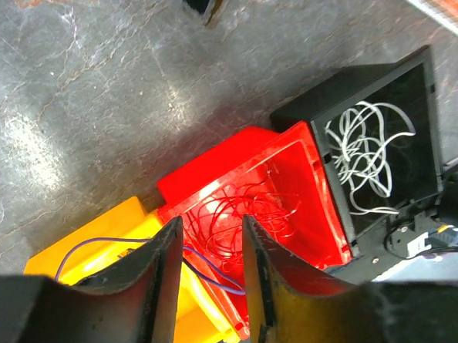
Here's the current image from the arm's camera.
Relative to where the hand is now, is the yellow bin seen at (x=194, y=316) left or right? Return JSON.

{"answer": "left"}

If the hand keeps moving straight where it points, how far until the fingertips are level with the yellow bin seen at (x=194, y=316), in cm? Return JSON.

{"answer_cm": 1.6}

